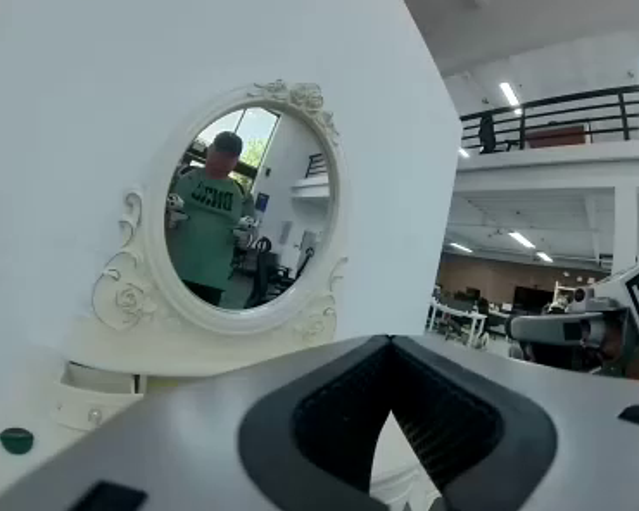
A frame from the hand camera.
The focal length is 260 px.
How distant is point (x=520, y=130) from point (x=413, y=263) (centimetres)? -> about 291.0 cm
Quick one: depth of point (x=413, y=263) (centimetres)? -> about 106.4 cm
What depth does the camera see point (x=417, y=201) at (centimetres)? -> about 101.8 cm
Is point (x=626, y=185) at less than 70 cm from the camera? Answer yes or no. -> no
